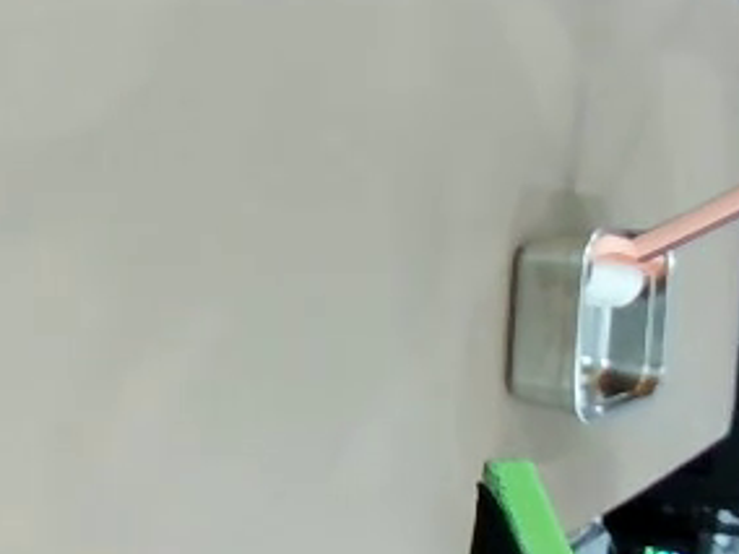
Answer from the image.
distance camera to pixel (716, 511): 202.9 cm
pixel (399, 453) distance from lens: 53.1 cm
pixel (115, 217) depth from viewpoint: 35.5 cm
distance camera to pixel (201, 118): 38.9 cm
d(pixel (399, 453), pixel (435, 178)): 15.8 cm
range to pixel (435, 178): 54.0 cm
